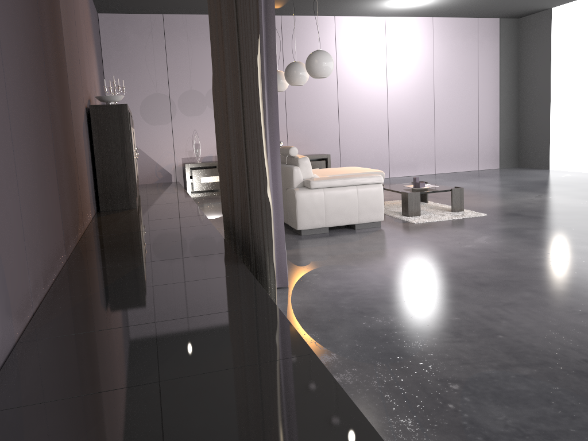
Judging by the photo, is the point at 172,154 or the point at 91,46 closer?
the point at 91,46

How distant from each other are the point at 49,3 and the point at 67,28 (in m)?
0.84

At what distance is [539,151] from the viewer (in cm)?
1002

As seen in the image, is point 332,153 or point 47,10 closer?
point 47,10

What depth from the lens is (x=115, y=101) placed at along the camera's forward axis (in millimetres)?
5569

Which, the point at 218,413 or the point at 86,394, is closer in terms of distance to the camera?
the point at 218,413

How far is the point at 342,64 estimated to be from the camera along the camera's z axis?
9272 millimetres

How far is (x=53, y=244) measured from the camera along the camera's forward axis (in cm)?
280

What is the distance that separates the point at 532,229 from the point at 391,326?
8.81 feet

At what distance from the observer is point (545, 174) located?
907cm

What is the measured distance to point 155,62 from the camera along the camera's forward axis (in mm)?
8363

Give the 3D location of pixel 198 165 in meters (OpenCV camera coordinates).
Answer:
(-1.56, -0.50, 8.34)

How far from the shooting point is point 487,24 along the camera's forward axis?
10026 mm

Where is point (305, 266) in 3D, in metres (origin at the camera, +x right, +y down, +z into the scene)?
(0.09, 0.54, 3.84)

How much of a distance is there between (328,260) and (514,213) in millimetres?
2663

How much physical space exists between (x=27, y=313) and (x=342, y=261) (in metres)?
2.35

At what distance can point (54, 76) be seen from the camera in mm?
3348

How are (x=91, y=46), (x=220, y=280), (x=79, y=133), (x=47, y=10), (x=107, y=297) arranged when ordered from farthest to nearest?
1. (x=91, y=46)
2. (x=79, y=133)
3. (x=47, y=10)
4. (x=220, y=280)
5. (x=107, y=297)

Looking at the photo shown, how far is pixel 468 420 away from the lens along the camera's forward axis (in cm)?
177

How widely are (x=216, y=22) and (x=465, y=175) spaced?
675 cm

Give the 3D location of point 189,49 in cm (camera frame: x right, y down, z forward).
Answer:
(-174, -243, 849)

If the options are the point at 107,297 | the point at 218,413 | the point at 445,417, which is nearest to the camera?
the point at 218,413

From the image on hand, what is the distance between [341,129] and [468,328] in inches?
280
